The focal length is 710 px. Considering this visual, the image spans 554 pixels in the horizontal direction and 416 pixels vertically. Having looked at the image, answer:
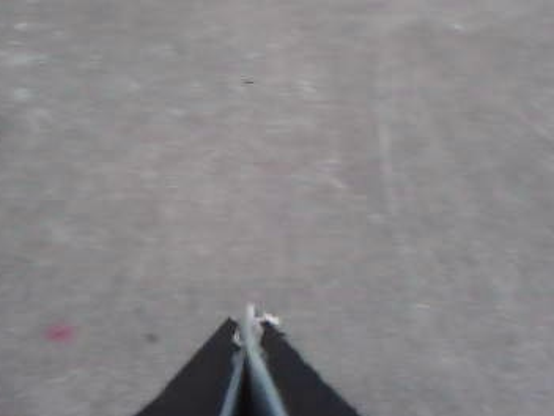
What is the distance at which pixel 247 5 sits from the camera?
626mm

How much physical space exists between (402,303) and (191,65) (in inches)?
10.64

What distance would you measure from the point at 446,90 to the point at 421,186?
0.445ft

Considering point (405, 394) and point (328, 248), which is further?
point (328, 248)

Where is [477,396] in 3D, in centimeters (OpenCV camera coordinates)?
(7.7, 7.3, 27.9)

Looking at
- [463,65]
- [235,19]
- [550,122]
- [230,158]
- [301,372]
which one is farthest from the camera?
[235,19]

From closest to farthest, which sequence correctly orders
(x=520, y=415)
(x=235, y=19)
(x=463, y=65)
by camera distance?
1. (x=520, y=415)
2. (x=463, y=65)
3. (x=235, y=19)

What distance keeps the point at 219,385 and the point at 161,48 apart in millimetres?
464

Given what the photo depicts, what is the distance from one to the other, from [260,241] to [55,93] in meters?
0.20

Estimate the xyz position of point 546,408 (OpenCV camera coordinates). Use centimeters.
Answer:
(10.3, 7.6, 27.6)

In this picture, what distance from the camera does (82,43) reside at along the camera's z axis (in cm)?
53.0

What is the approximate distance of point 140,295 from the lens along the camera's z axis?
12.14 inches

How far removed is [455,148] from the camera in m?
0.44

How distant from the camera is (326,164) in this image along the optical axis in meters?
0.41

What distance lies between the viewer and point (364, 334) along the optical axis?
0.30 metres

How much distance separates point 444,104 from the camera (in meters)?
0.49

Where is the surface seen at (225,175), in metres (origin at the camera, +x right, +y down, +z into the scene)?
(-0.029, -0.018, 0.394)

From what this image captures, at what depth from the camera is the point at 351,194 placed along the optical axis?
388mm

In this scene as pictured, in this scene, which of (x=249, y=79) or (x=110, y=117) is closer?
(x=110, y=117)

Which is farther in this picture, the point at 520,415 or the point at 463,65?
the point at 463,65

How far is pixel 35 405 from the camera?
25.7 cm

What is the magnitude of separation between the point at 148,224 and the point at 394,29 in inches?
13.38

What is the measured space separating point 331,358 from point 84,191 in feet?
0.54
